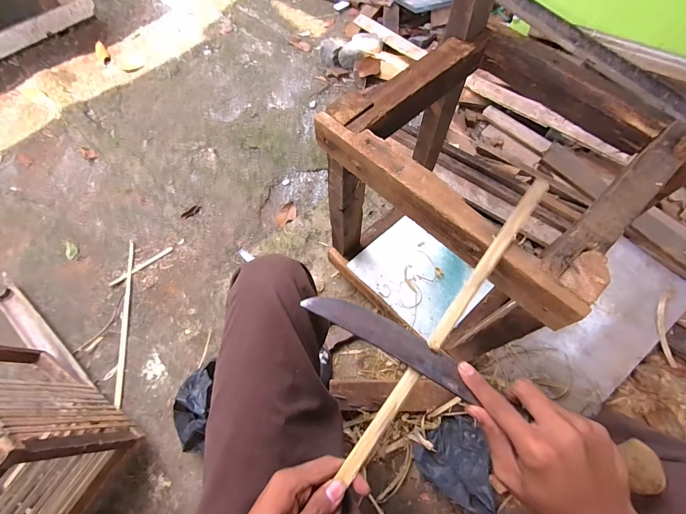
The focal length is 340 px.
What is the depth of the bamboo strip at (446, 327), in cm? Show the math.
Endpoints: (543, 181), (340, 482)
Physical span: about 37.7 cm
Span in pixels = sqrt((543 - 340)^2 + (482 - 181)^2) = 363 px
Depth = focal length * physical span / span in pixels = 340 * 37.7 / 363 = 35.3 cm
